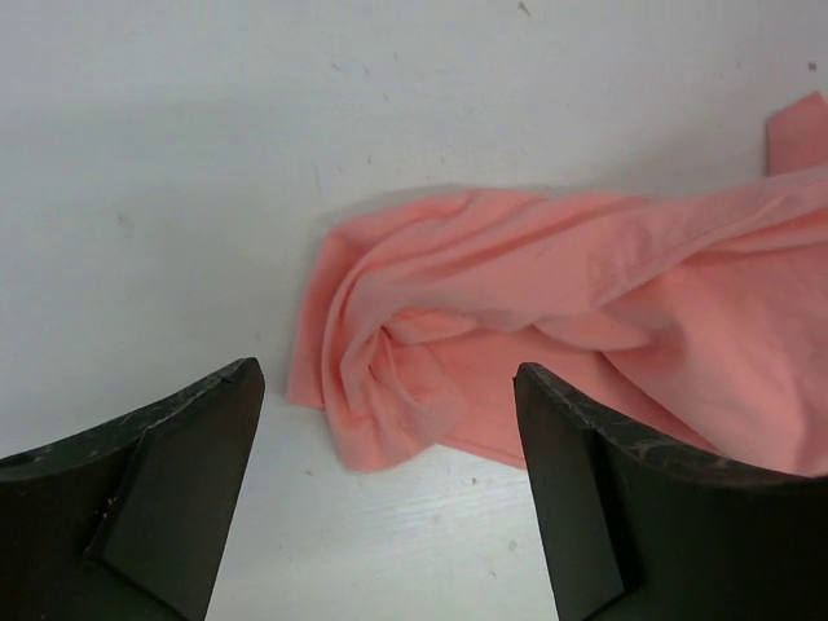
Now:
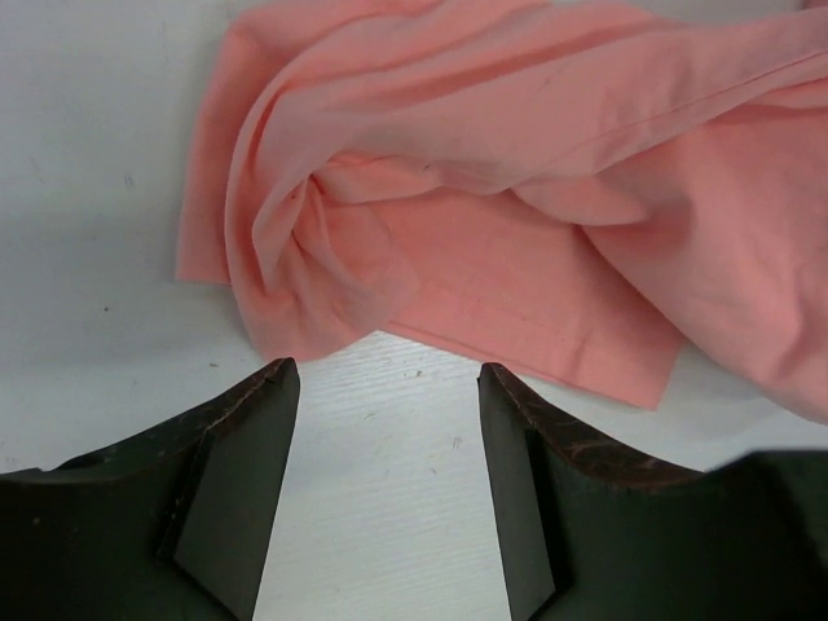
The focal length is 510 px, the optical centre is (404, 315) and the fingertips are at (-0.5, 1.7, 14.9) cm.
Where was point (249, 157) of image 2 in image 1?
[339, 316]
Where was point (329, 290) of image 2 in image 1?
[397, 411]
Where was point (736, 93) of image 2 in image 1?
[686, 248]
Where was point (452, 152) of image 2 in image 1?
[478, 305]
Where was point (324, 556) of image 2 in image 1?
out of view
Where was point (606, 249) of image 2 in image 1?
[624, 368]
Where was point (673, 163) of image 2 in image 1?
[660, 298]
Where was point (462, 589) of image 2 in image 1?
out of view
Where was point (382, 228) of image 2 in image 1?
[435, 361]
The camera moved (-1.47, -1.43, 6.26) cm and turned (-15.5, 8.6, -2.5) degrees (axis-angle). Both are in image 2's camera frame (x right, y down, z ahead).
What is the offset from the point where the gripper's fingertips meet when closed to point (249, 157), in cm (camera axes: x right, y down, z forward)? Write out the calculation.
In image 1: (339, 316)
Lens distortion: small, but the point shifts too little to triangulate reliably
Estimated depth: about 17.4 cm
Right of the camera = (x - centre x) * depth / focal length = (249 - 404) * 17.4 / 510 = -5.3 cm
Down from the camera = (y - centre y) * depth / focal length = (157 - 315) * 17.4 / 510 = -5.4 cm
From the fingertips = (right, down, depth) - fingertips = (-5.3, -5.4, 17.4) - (-0.5, 1.7, 14.9) = (-4.8, -7.1, 2.5) cm
If I closed now, would that point be between the fingertips? no
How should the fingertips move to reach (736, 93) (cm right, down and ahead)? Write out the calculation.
In image 1: (686, 248)
Lens distortion: small
Corrected for the turn = (686, 248) rotated by (15.5, -8.6, 2.5) degrees = (614, 120)
Disparity in x = 614 - 736 = -122 px
Pixels from centre = 614 - 404 = 210 px
Depth = (focal length * move right - pixels from centre * move ahead) / disparity = (510 * (-1.47) - 210 * 6.26) / (-122) = (-749.7 - 1314.6) / (-122) = -2064.3 / (-122) = 16.9 cm
Right of the camera: about 11.2 cm
Down from the camera: about -7.5 cm
From the fingertips = (right, down, depth) - fingertips = (11.2, -7.5, 16.9) - (-0.5, 1.7, 14.9) = (11.7, -9.2, 2.0) cm
If I closed now, would that point be between the fingertips? no
